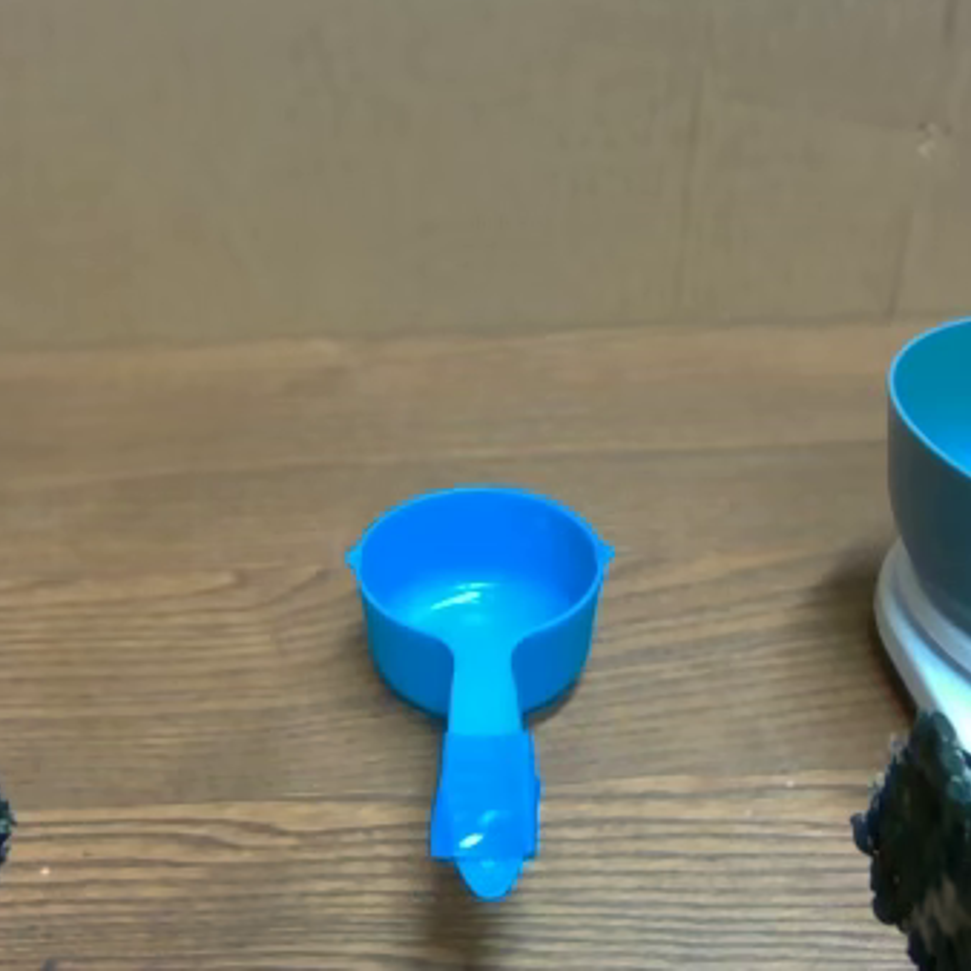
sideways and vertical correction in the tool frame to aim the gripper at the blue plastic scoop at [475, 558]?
right 0.007 meters and down 0.128 meters
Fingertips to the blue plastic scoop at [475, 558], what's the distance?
0.278 meters
